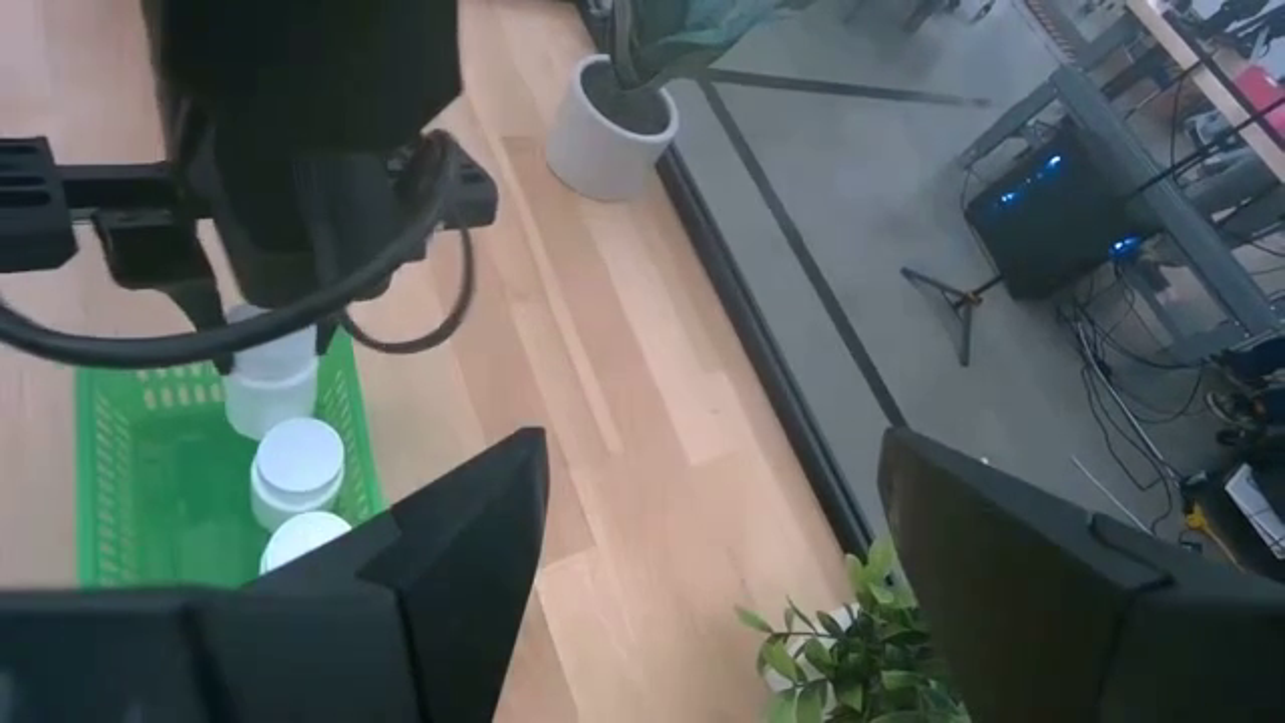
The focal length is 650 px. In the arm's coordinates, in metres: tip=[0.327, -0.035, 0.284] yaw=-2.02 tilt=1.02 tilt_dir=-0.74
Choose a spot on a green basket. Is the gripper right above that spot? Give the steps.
Green basket: pixel (167, 529)
Spot straight below the gripper: (412, 691)
Error right in the image ≈ -0.132 m
Error up in the image ≈ 0.063 m
Image right, in the arm's axes = (cos(yaw), sin(yaw)) = (cos(-2.02), sin(-2.02)) = (-0.434, -0.901)
Image up, in the arm's axes = (-sin(yaw), cos(yaw)) = (0.901, -0.434)
Move = error right * image right + error up * image up = -0.132 * (-0.434, -0.901) + 0.063 * (0.901, -0.434) = (0.114, 0.092) m
Goal = tip + move = (0.327, -0.035) + (0.114, 0.092) = (0.441, 0.057) m
Distance to move = sqrt(0.114^2 + 0.092^2) = 0.146 m
Lined up (within 0.02 m)? 0.146 >= 0.02, so no
